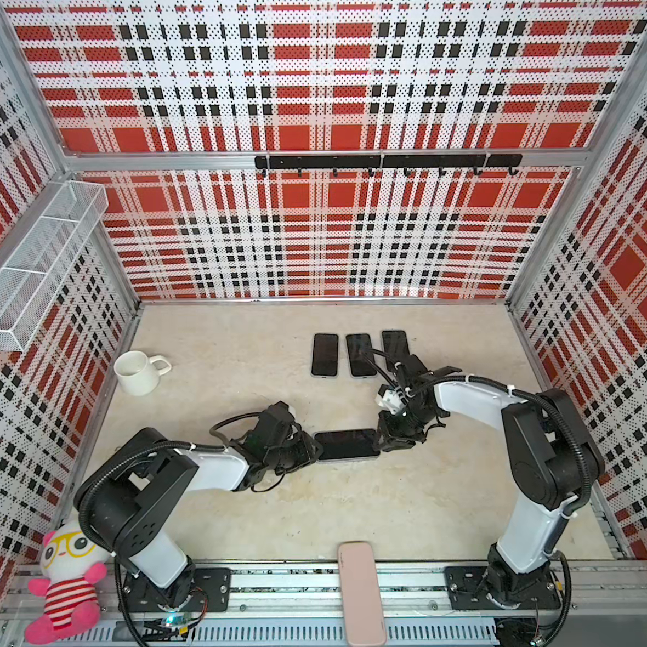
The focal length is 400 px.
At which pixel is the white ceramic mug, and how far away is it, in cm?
(137, 373), 97.4 cm
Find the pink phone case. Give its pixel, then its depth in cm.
(364, 623), 68.9 cm
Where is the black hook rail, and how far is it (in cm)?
(477, 162), 89.8 cm
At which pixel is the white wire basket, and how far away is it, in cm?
(5, 312), 69.7 cm
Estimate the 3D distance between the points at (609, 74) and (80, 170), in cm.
113.9
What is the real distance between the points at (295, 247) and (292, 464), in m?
0.612
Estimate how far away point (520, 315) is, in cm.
125.4
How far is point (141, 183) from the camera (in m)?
0.972
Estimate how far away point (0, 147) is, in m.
0.746
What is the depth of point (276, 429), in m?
0.733
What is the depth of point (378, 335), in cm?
115.4
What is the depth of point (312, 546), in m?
0.800
